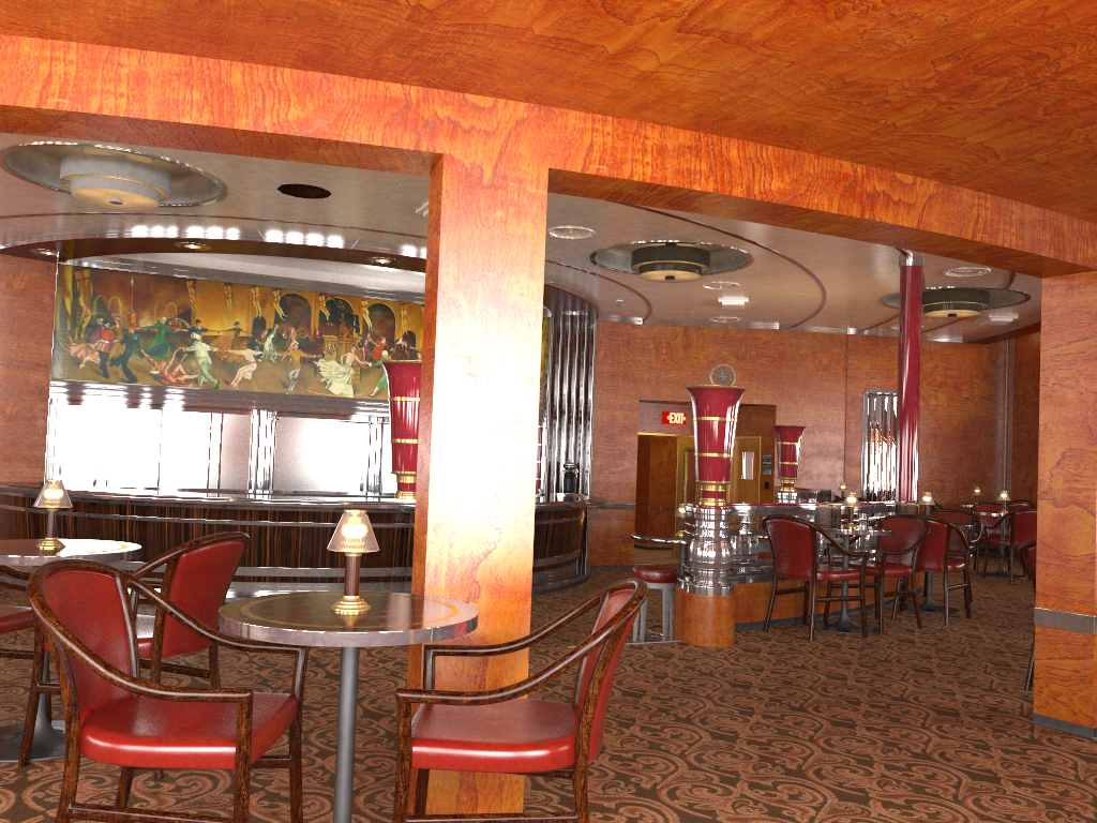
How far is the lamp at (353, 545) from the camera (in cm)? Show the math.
Endpoints: (353, 509), (353, 614)
Real span ≈ 26.8 cm
Span in the image = 614 - 509 = 105 px
Focal length ≈ 950 px
Distance from the camera = focal length × real span / span in the image = 950 × 26.8 / 105 = 242.5 cm
